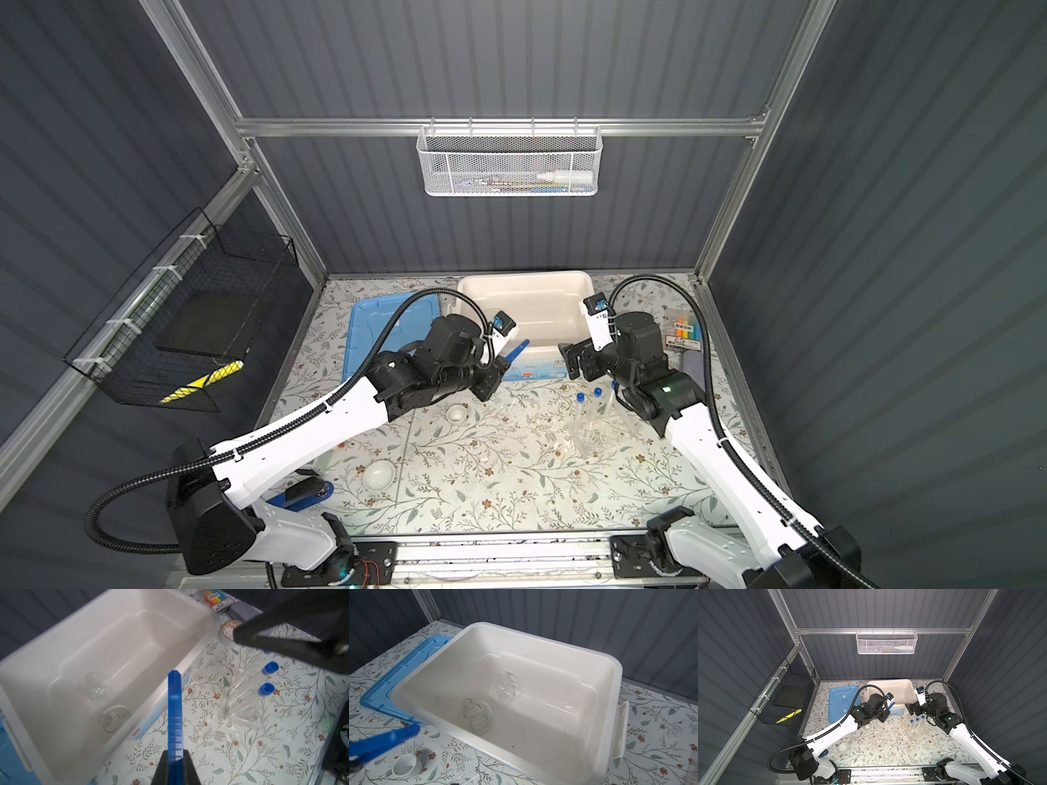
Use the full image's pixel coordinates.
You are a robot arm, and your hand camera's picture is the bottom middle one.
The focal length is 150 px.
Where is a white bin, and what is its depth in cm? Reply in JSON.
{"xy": [547, 641], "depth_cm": 29.7}
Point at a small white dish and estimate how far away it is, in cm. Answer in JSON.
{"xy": [406, 764], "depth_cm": 32.5}
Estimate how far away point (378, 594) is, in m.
0.534
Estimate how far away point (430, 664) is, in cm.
26.9
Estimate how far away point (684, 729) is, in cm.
37.9
